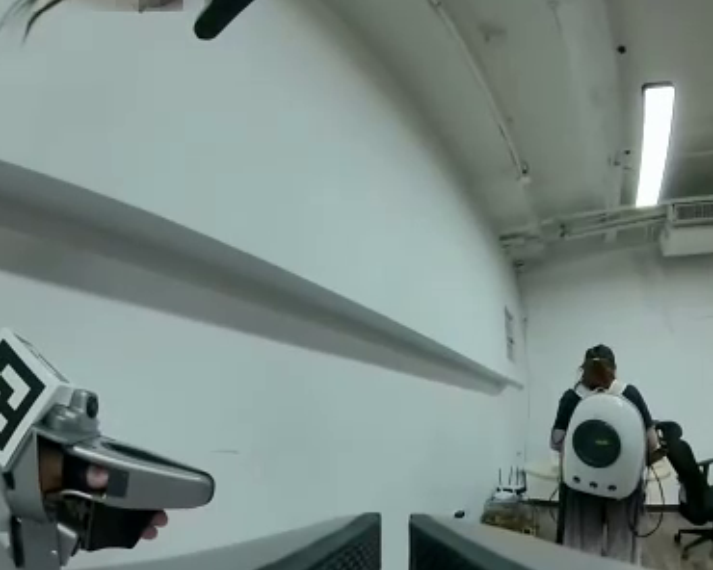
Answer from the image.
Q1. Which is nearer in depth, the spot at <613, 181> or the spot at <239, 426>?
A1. The spot at <239, 426>

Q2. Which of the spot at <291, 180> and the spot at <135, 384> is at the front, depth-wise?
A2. The spot at <135, 384>

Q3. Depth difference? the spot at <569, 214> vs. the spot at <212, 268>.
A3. About 1657 mm

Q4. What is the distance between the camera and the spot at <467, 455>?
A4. About 1716 mm

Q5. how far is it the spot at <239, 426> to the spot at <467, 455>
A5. About 1701 mm

